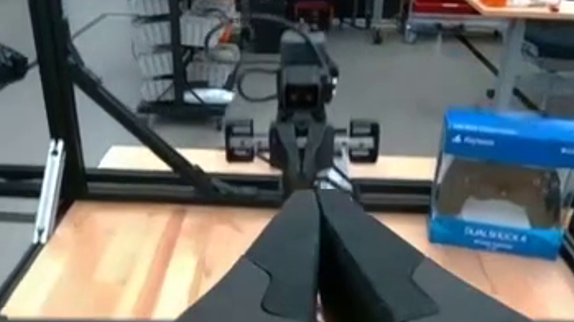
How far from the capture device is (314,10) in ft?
14.45

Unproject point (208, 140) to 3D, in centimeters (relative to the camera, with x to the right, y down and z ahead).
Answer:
(-40.6, -10.8, 270.7)

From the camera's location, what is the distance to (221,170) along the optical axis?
2.982 ft

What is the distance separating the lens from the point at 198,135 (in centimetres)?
275.8

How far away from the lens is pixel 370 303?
0.227ft

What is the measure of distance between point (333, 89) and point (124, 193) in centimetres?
39.7

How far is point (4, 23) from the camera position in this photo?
385.6 cm

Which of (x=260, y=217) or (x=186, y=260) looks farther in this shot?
(x=260, y=217)

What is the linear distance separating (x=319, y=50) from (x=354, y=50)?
3.61m

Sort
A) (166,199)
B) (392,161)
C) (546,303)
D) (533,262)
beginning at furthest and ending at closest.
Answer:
(392,161) > (166,199) > (533,262) > (546,303)

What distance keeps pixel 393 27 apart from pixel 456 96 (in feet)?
4.76

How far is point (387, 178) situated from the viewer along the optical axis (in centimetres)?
88.9

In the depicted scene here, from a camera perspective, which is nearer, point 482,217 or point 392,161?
point 482,217

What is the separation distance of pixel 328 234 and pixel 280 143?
52.2 cm

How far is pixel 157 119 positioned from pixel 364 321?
2.93 m

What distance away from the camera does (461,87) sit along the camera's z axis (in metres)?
3.46

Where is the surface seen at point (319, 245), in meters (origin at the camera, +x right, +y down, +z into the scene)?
(0.005, 0.013, 0.085)

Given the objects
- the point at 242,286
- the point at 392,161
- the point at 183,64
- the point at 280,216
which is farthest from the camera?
the point at 183,64

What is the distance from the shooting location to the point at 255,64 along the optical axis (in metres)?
3.74

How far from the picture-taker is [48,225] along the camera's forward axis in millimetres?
757

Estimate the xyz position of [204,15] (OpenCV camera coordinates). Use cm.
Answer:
(-45.3, -79.8, 285.2)

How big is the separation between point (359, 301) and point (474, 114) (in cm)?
68.6

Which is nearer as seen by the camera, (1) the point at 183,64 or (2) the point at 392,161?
(2) the point at 392,161
